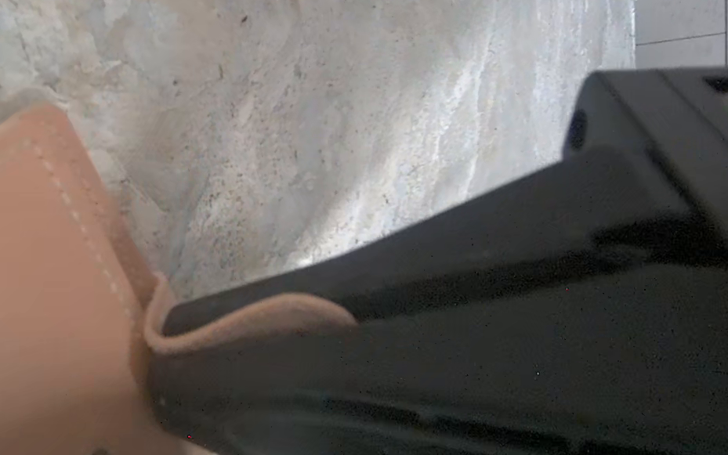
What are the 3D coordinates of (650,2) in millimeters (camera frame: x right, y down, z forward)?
(241, -191, 556)

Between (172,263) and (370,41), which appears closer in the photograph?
(172,263)

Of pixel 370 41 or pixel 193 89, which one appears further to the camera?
pixel 370 41

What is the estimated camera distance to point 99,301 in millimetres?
91

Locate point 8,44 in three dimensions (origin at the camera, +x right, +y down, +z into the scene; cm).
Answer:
(-5.8, -2.8, 7.3)

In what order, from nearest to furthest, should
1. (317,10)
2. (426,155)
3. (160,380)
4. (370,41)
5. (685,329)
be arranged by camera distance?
(685,329)
(160,380)
(317,10)
(370,41)
(426,155)

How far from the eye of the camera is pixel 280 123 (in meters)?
0.135

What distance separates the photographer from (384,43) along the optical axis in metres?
0.177

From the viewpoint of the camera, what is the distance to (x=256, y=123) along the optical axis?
12.7 cm

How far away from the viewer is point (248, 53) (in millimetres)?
123

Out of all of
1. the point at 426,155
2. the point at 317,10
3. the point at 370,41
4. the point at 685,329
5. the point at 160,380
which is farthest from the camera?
the point at 426,155

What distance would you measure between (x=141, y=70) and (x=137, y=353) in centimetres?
5.4

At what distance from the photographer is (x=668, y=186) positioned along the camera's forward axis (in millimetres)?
90

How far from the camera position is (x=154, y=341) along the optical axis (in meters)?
0.095

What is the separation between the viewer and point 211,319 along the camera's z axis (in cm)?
9.4

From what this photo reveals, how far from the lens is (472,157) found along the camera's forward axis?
0.247 m

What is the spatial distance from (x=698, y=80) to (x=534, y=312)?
54mm

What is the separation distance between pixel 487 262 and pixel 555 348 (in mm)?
14

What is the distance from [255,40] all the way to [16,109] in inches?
2.48

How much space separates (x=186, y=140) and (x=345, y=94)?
0.209 ft

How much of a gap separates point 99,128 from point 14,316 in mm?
35

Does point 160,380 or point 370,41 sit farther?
point 370,41

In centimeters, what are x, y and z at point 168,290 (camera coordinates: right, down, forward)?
(-4.1, 1.3, 10.5)
